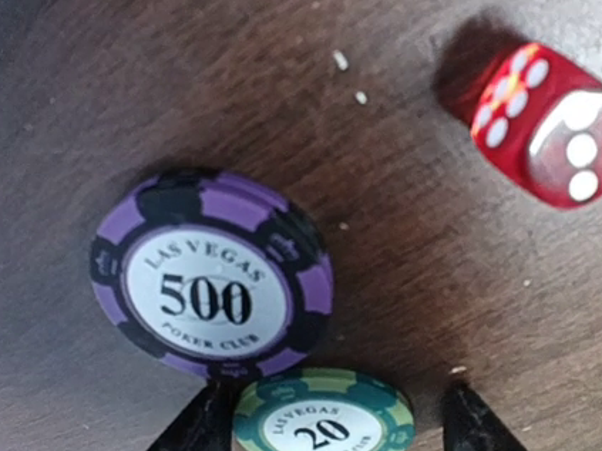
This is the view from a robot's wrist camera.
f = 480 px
Find the left/right offset of the red die seen at (554, 128) relative to the tips of the gripper.
Roughly 2.4cm right for the red die seen at (554, 128).

For this image, determine the depth of the greenish round poker chip seen at (313, 421).
The depth is 8.8cm.

Which way, up or down in its own camera frame, should the end effector shift to point directly at the red die seen at (554, 128)?
Up in the wrist-cam view.

